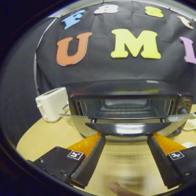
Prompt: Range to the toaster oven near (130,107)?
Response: 40 cm

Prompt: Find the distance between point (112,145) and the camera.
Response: 26 cm

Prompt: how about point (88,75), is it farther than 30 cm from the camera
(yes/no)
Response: yes

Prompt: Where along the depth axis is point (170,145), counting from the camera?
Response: 7 cm

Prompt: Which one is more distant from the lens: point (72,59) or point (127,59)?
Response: point (72,59)

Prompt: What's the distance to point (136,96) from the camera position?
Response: 18 cm

